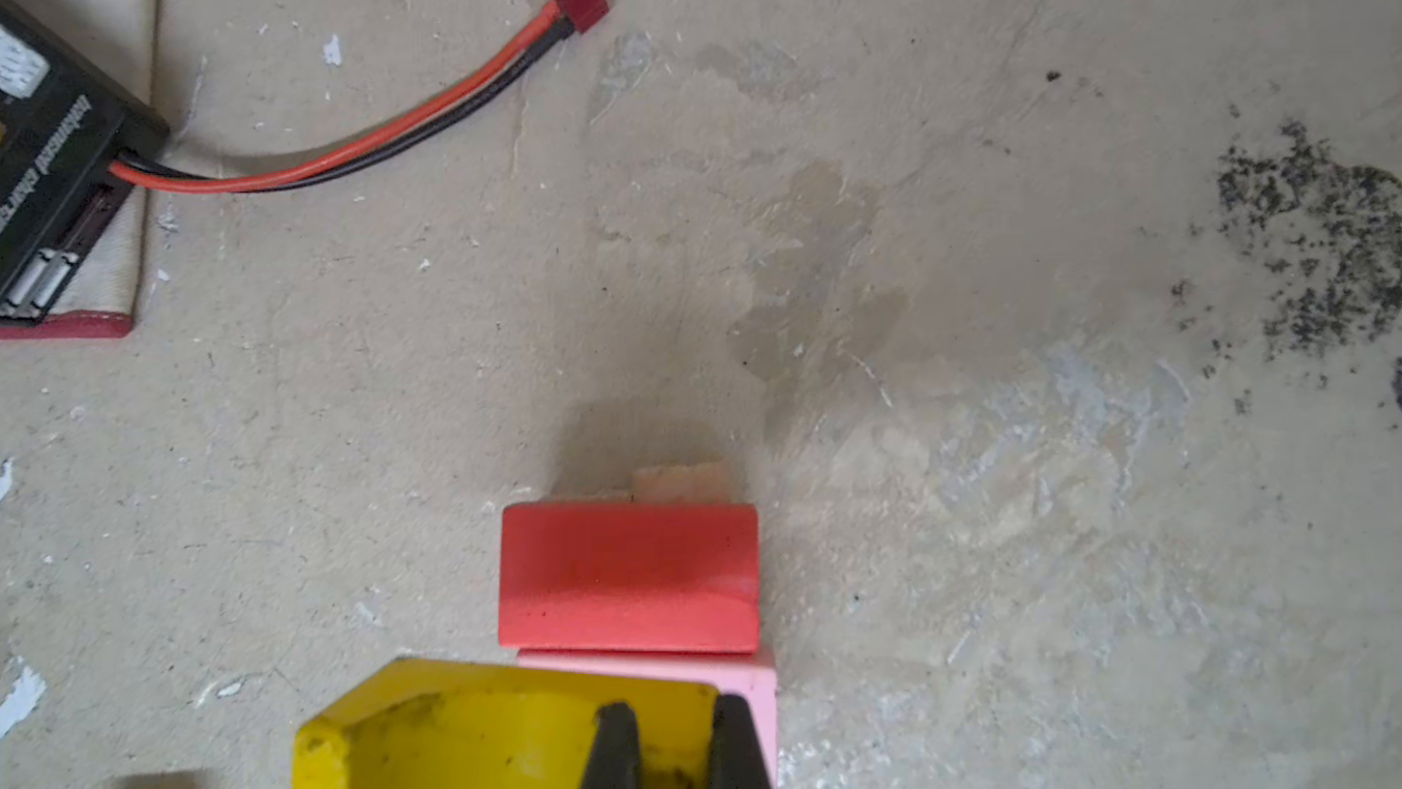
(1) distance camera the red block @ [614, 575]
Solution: 16.1 centimetres
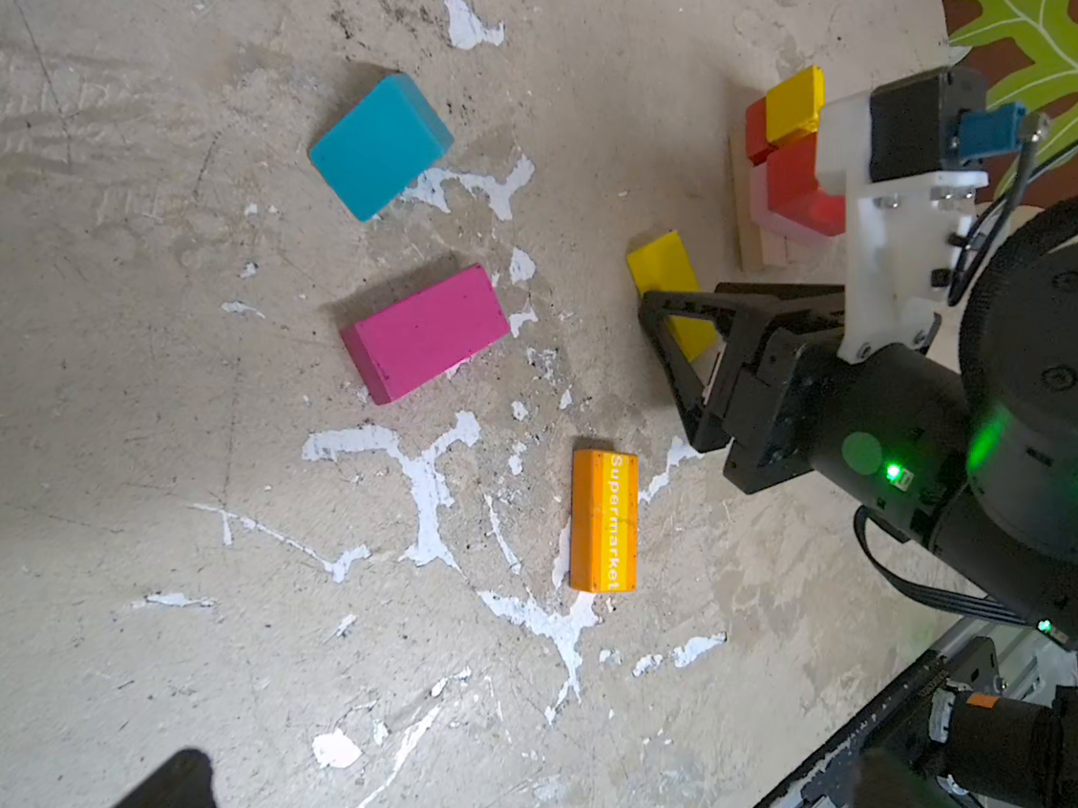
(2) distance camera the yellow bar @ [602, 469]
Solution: 28.5 centimetres
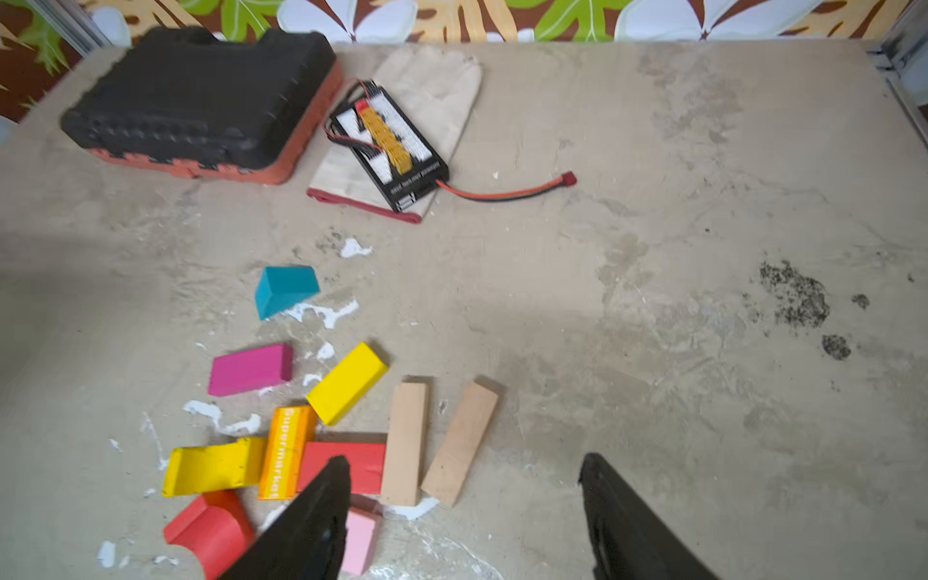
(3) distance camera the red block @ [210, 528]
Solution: 21.9 centimetres
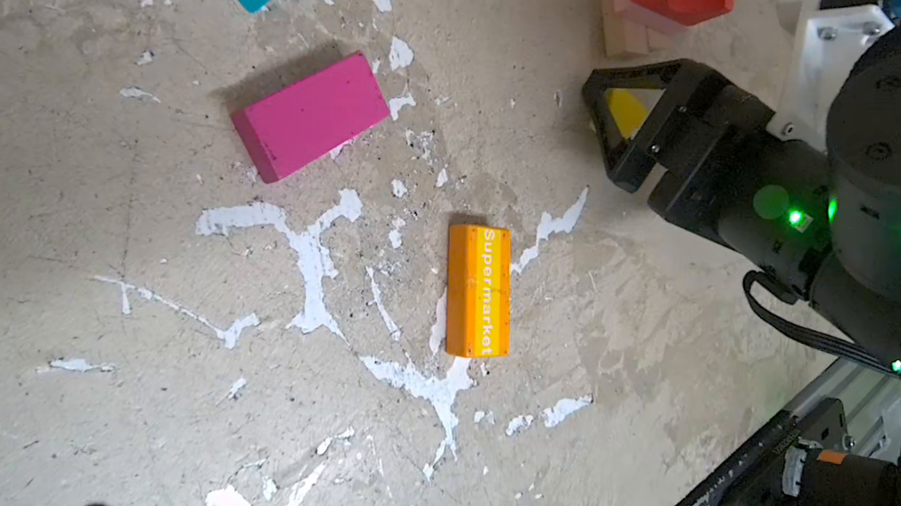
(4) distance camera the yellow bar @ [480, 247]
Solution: 28.5 centimetres
